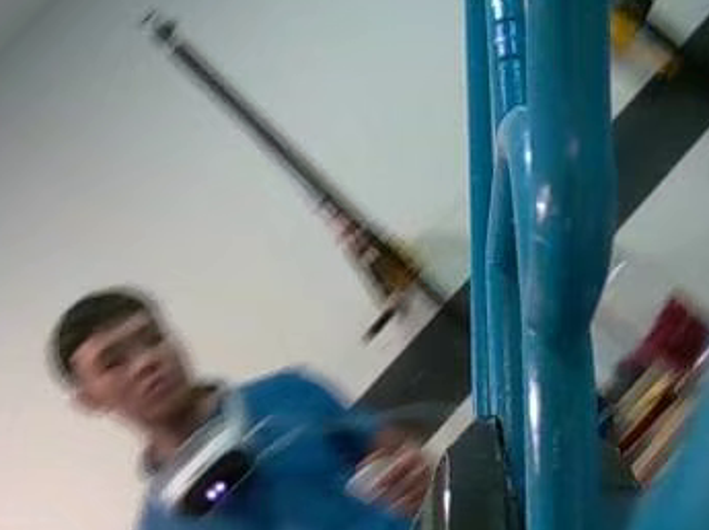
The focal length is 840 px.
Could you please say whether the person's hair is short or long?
It is short.
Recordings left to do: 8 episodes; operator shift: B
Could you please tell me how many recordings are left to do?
8 episodes
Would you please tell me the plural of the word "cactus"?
Cacti (or cactuses)
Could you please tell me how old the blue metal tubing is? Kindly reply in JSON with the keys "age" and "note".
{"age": null, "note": "The age of the tubing can't be told from the photo."}
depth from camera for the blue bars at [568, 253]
2.4 inches
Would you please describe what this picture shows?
A blurry, tilted view shows a person with short dark hair and a blue top, with a device around the neck, near some shiny blue tubes and a pale wall.
